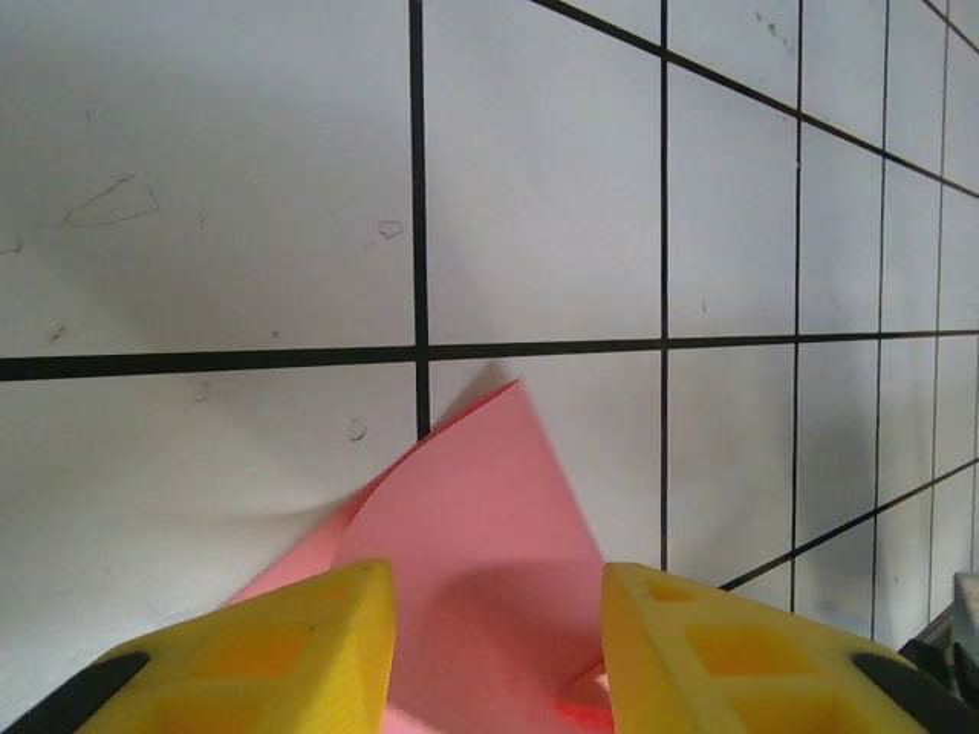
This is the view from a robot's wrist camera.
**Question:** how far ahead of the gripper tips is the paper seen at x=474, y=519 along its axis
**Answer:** The paper seen at x=474, y=519 is 2.4 in ahead.

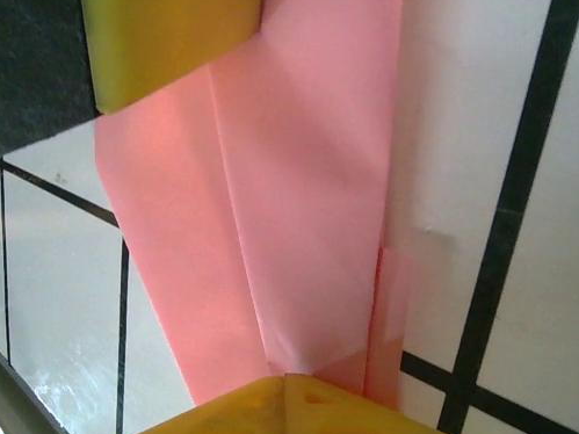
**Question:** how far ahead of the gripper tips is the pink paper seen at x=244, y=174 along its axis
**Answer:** The pink paper seen at x=244, y=174 is 0.7 in ahead.

